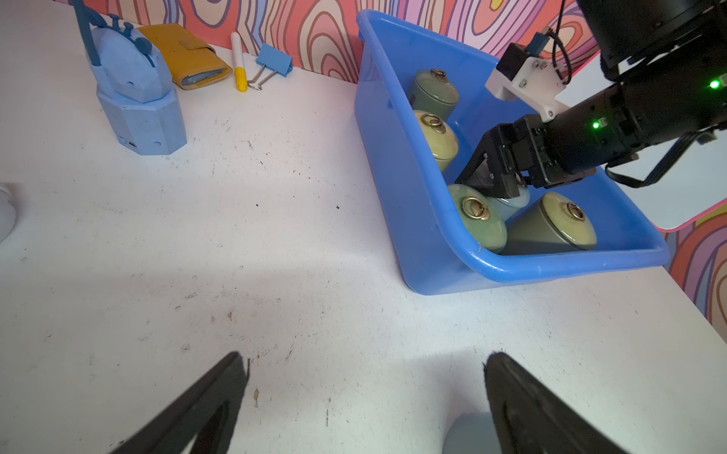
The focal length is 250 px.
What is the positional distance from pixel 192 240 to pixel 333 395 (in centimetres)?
18.1

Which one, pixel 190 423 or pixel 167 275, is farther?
pixel 167 275

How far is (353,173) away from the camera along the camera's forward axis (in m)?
0.36

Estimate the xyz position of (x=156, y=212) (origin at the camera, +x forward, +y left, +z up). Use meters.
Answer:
(0.238, 0.195, 0.010)

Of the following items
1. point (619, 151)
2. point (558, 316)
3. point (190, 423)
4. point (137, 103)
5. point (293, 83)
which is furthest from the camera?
point (293, 83)

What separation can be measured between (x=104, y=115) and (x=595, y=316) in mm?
666

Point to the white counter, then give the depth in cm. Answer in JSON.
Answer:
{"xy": [275, 235], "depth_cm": 26.7}

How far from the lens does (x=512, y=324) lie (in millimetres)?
311

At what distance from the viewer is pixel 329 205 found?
1.025 feet

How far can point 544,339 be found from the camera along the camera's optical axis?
1.035 ft

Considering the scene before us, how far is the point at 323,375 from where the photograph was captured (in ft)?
0.70

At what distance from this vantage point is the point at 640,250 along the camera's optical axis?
254mm

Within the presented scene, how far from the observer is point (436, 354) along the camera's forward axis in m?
0.26

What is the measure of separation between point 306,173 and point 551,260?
0.886 ft

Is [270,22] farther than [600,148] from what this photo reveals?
Yes

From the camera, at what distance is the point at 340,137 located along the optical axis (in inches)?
15.37

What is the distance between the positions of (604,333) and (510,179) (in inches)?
10.92

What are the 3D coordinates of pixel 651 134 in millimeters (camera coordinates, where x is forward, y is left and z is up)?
(190, -214, 62)
